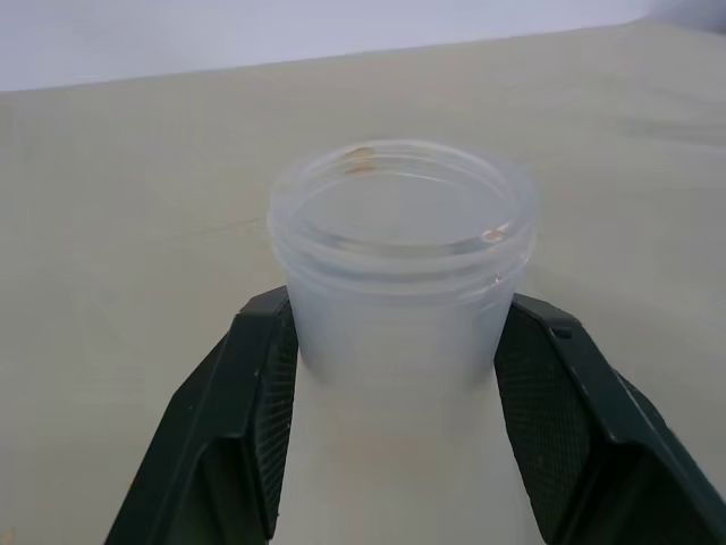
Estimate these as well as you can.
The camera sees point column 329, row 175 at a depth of 9.0 centimetres.
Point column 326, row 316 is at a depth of 7.7 centimetres.
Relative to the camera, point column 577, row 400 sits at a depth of 6.2 centimetres.
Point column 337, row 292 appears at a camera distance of 7.4 centimetres.
